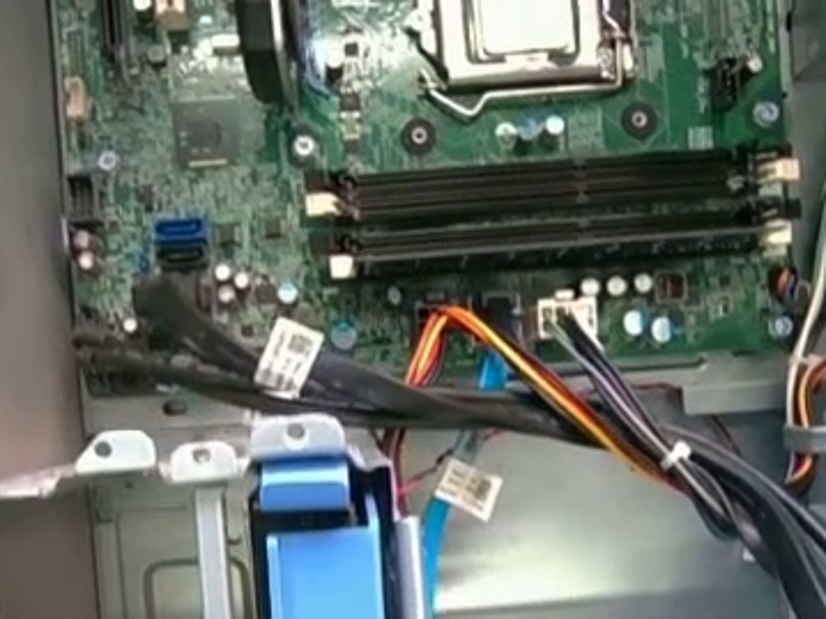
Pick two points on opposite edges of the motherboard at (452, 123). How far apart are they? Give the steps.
True size ≈ 24.5 cm
Edges: (63, 123), (785, 123)
Size in the image = 785 - 63 = 722 px
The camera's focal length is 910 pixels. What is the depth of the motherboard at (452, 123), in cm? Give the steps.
Distance = focal length × true size / size in the image = 910 × 24.5 / 722 = 30.9 cm
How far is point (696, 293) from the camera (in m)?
0.31
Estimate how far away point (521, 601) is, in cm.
33.1
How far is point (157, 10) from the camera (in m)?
0.29
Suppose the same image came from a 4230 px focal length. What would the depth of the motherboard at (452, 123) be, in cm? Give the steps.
Distance = focal length × true size / size in the image = 4230 × 24.5 / 722 = 143.5 cm
